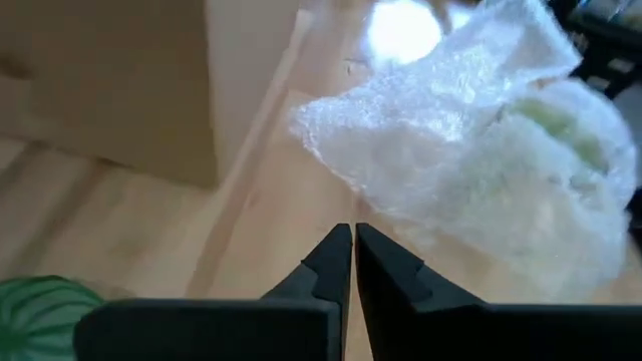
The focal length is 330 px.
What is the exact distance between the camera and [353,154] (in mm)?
333

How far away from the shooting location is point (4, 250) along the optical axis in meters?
0.222

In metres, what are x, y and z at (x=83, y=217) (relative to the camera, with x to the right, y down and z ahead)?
(-0.182, 0.025, 0.244)

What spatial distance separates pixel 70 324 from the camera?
15.3 centimetres

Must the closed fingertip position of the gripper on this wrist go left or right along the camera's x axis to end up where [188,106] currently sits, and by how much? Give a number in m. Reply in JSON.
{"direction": "left", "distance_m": 0.093}

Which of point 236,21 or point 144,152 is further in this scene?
point 144,152

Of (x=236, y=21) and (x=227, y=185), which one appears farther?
(x=227, y=185)

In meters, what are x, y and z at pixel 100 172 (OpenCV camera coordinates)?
(-0.184, -0.009, 0.265)

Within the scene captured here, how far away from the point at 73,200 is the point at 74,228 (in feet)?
0.080

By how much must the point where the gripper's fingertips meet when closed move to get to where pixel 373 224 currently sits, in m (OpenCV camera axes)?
(0.035, 0.017, 0.186)

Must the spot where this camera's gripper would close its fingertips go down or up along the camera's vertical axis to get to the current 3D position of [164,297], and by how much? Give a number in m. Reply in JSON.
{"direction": "down", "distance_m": 0.061}

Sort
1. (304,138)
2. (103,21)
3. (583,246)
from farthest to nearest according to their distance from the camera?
(304,138) → (583,246) → (103,21)

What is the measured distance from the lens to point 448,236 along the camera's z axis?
304mm

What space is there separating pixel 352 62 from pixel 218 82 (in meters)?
0.266

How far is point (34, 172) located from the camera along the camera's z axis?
0.254 m

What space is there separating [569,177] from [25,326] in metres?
0.304

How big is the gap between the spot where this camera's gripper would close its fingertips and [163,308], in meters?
0.078

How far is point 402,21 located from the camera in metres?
0.498

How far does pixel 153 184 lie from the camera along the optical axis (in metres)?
0.270

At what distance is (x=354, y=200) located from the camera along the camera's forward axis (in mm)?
304

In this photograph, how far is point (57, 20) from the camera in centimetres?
16.1

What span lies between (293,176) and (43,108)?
0.191 meters

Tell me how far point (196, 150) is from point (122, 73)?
0.222 feet

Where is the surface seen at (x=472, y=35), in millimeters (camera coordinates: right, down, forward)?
(148, -148, 320)

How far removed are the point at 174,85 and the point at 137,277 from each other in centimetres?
14.0

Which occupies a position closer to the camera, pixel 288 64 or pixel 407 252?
pixel 407 252

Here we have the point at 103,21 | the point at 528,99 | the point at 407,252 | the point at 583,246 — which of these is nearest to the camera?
the point at 407,252
